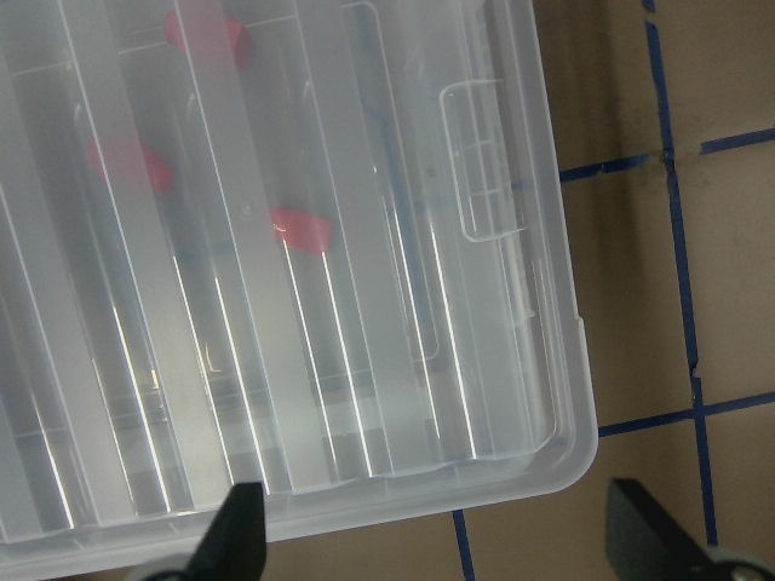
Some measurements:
Prompt: Give the horizontal offset in the image from the fingertips to the red block seen at column 305, row 233. (Unit: metres) Answer in JSON. Positive means right.
Response: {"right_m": -0.077}

Prompt: How far does the TCP still need to travel forward to reach the level of the red block seen at column 305, row 233, in metres? Answer in JSON.
Response: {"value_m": 0.274}

